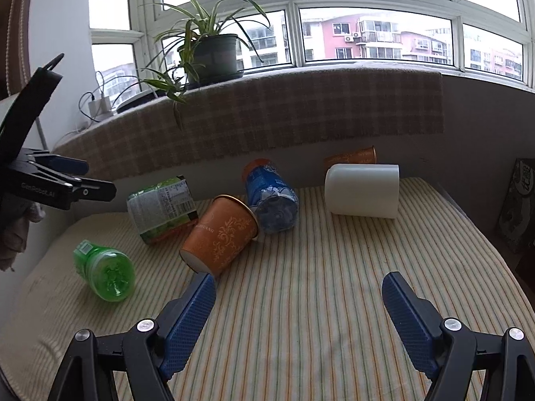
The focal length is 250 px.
To bring the orange paper cup located at <227, 226> to the white cup located at <367, 190>, should the robot move it toward the left or the right side of the image? right
If the striped cloth located at <300, 362> were slid to the orange paper cup located at <227, 226>, which way would it move in the image, down or up? up
Which way, up or down in the image, would the plaid cloth located at <265, 111> have to slide to end up at the white cup located at <367, 190>? down
